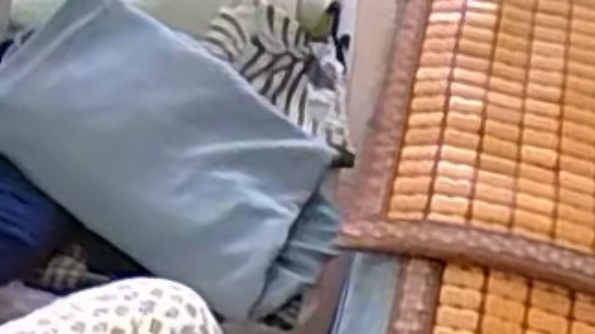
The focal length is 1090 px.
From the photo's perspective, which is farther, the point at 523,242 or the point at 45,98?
the point at 45,98

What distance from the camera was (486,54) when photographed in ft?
3.01

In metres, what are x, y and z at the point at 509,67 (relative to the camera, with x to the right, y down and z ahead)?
(0.173, -0.082, 0.910)

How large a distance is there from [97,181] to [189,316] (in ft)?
0.78

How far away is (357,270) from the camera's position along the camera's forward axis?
809mm

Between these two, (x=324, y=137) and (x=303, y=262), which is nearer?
(x=303, y=262)

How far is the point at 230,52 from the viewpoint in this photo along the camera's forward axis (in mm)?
969

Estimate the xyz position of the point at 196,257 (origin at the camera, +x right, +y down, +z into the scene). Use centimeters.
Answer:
(-7.7, 6.9, 83.4)

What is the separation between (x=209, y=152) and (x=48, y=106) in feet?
0.46

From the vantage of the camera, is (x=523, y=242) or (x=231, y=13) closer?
(x=523, y=242)

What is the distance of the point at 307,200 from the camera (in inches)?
35.64

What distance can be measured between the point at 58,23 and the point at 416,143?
0.33 m

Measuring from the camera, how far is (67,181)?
872 mm

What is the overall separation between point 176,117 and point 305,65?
7.12 inches

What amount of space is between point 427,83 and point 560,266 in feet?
0.67

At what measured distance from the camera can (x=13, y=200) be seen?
875 mm

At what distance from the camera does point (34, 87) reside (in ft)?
2.96

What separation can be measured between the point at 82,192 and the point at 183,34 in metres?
0.18

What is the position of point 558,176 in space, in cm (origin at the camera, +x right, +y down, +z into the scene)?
(19.4, 0.7, 82.8)

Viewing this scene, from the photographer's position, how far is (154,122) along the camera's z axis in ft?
2.88

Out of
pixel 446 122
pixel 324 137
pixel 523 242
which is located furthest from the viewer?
pixel 324 137

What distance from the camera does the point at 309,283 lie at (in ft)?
2.85

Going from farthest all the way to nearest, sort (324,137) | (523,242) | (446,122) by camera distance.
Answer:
(324,137), (446,122), (523,242)
